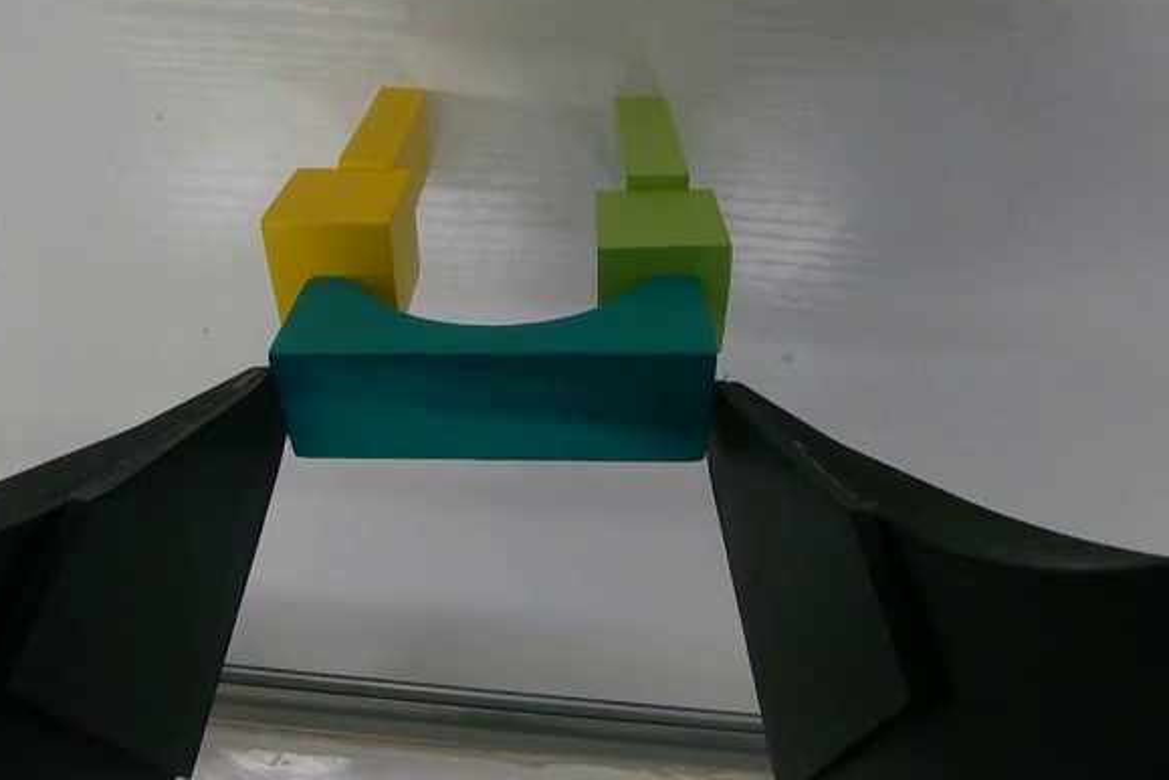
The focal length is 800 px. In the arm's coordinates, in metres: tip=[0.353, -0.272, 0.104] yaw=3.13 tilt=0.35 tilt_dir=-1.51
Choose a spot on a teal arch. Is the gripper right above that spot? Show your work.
Teal arch: pixel (610, 380)
Where the gripper would land: (490, 390)
Error right in the picture ~ 0.021 m
Error up in the picture ~ 0.011 m
Picture right, in the arm's axes = (cos(yaw), sin(yaw)) = (cos(3.13), sin(3.13)) = (-1.000, 0.012)
Picture up, in the arm's axes = (-sin(yaw), cos(yaw)) = (-0.012, -1.000)
Move = error right * picture right + error up * picture up = 0.021 * (-1.000, 0.012) + 0.011 * (-0.012, -1.000) = (-0.021, -0.011) m
Goal = tip + move = (0.353, -0.272) + (-0.021, -0.011) = (0.332, -0.283) m
Length of the move = sqrt((-0.021)**2 + (-0.011)**2) = 0.024 m
Lined up (within 0.02 m)? 0.024 >= 0.02, so no
